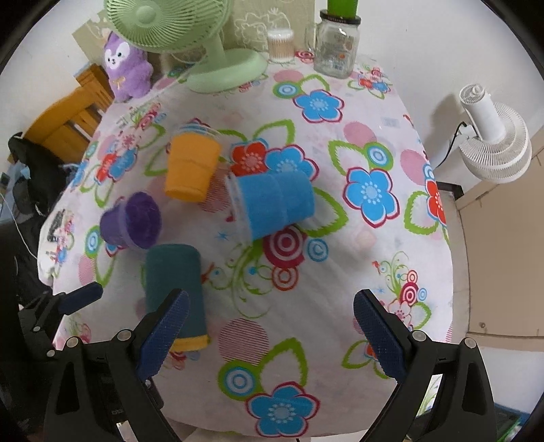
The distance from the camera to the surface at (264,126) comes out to 11 inches.
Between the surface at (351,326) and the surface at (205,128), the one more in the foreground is the surface at (351,326).
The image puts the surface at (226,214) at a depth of 10 inches.
